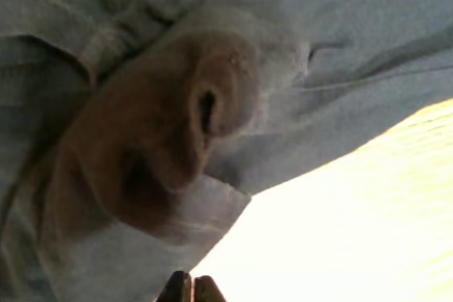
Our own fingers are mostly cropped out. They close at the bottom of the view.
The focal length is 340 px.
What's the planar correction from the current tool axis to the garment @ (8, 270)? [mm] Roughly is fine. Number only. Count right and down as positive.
-84, 36
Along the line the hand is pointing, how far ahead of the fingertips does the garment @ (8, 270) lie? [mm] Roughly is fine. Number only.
46
